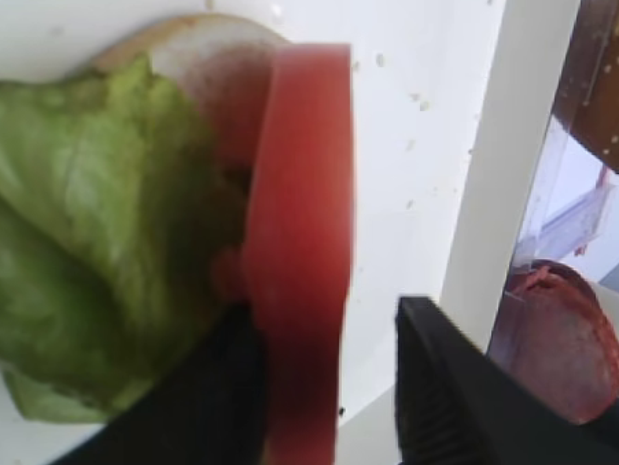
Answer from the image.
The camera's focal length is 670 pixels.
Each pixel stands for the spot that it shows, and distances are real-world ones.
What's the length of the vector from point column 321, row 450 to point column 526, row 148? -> 18.0 cm
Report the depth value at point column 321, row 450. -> 11.5 cm
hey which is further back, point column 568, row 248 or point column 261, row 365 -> Point column 568, row 248
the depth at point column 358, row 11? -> 18.0 cm
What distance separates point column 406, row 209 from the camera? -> 24.7 cm
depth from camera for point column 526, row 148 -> 25.9 cm
